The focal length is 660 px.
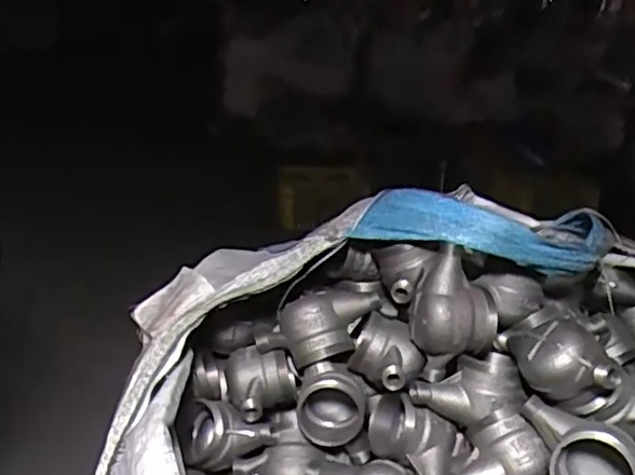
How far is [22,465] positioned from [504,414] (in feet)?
5.510

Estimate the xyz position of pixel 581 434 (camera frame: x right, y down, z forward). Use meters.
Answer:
(0.250, 0.187, 0.623)

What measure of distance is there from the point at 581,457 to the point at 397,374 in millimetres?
208

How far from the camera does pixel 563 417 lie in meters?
0.678

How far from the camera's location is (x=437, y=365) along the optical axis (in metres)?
0.741

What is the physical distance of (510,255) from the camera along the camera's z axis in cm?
72.1

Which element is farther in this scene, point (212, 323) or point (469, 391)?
point (212, 323)

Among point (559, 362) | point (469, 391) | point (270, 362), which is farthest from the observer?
point (270, 362)

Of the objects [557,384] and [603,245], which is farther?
[603,245]

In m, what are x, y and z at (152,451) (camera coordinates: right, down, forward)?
(-0.141, 0.183, 0.561)

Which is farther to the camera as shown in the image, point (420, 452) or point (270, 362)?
point (270, 362)

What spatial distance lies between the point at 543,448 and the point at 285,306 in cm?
33.1

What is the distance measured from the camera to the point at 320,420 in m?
0.810

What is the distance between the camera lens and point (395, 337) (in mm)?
759

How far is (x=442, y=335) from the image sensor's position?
2.312 feet

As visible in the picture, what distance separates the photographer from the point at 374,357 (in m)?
0.755

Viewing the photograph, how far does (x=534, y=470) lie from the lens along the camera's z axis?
670 mm

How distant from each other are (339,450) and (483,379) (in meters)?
0.204

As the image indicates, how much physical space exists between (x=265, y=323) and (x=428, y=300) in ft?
0.805

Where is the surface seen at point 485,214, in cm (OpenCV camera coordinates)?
(18.4, -2.5, 72.0)

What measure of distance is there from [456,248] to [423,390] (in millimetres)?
160

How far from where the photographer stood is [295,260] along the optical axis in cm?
76.0

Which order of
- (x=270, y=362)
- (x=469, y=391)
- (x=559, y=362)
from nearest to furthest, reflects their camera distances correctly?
1. (x=559, y=362)
2. (x=469, y=391)
3. (x=270, y=362)
